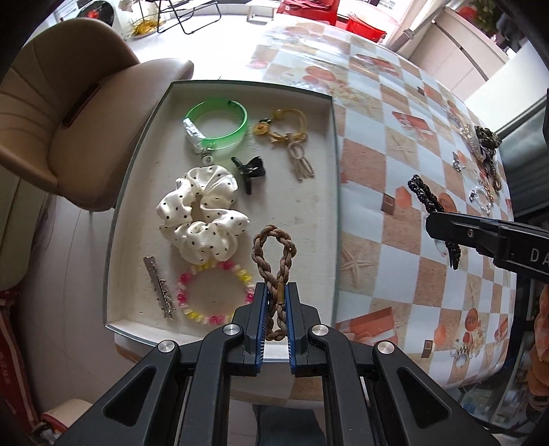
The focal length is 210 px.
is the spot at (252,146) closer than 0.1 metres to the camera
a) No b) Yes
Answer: a)
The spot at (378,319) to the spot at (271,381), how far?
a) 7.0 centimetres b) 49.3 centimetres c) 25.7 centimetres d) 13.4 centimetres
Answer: d)
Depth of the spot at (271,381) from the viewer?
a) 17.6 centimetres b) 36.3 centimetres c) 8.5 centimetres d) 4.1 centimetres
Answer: a)
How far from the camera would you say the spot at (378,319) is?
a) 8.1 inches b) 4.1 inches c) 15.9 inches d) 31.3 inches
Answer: a)
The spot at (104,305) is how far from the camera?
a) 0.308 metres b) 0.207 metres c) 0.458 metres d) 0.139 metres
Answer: d)
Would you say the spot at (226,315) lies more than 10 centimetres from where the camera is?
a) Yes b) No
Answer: a)
